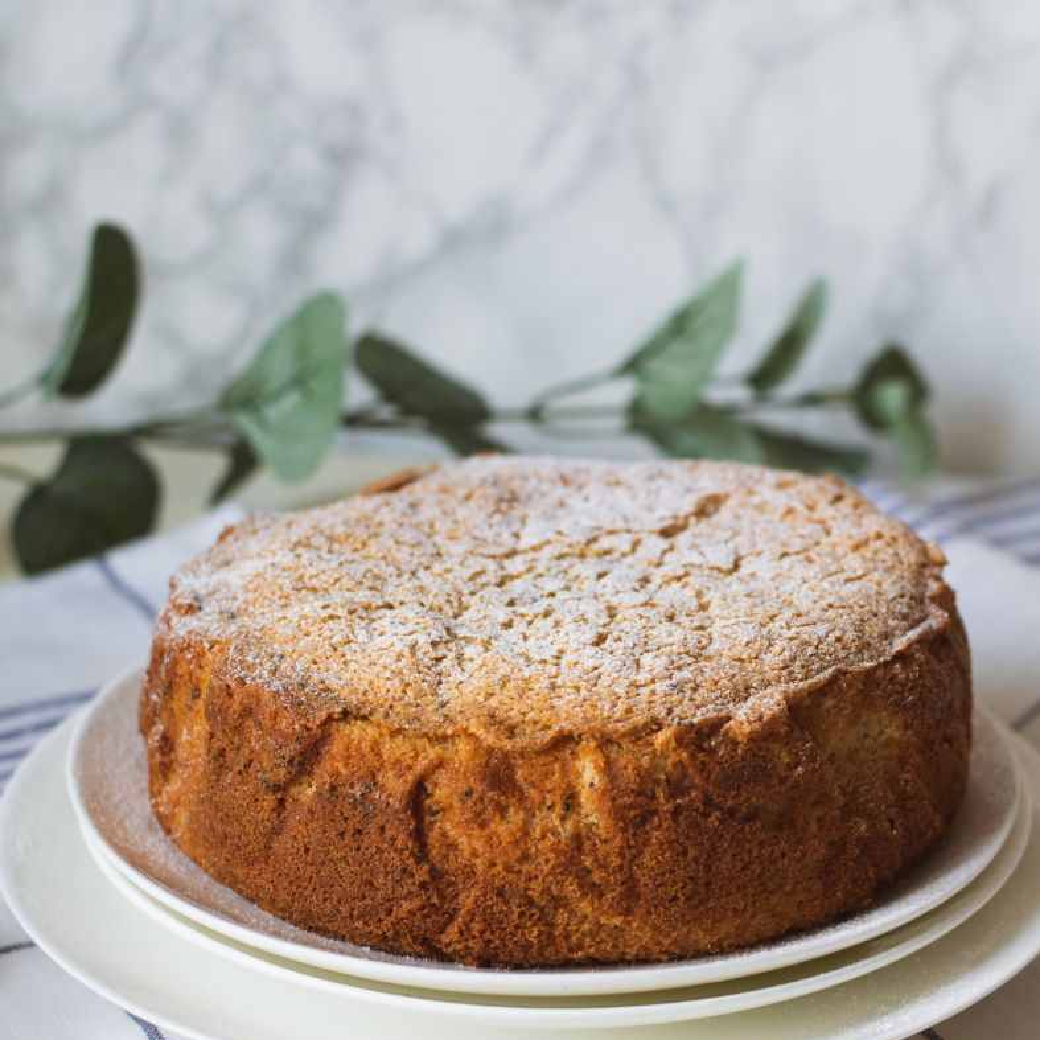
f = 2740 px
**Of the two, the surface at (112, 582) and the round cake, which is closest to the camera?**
the round cake

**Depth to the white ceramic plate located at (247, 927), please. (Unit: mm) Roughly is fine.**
approx. 641 mm

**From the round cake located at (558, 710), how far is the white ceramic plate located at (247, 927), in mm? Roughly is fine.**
approx. 88 mm

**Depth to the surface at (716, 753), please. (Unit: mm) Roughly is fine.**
approx. 637 mm

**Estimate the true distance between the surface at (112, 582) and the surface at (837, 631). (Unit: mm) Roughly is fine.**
approx. 334 mm

